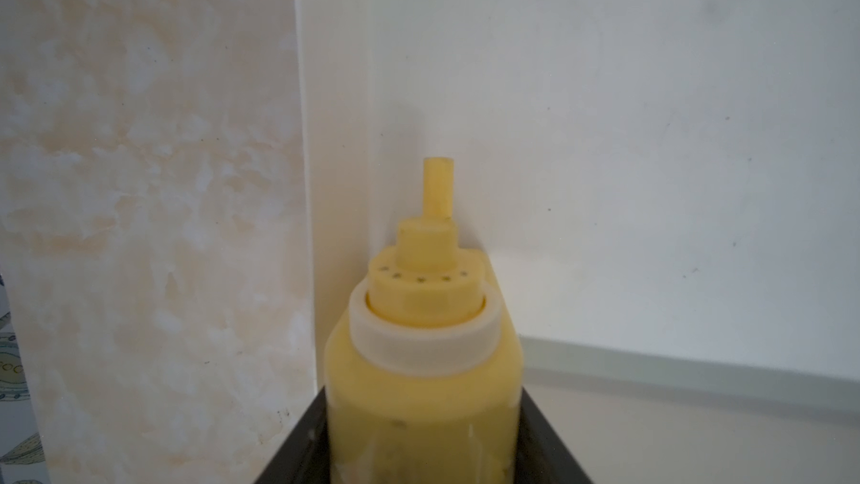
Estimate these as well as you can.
tool-frame move to the white tray seen at column 665, row 137 (centimeters): right by 9, up by 6 and forward by 5
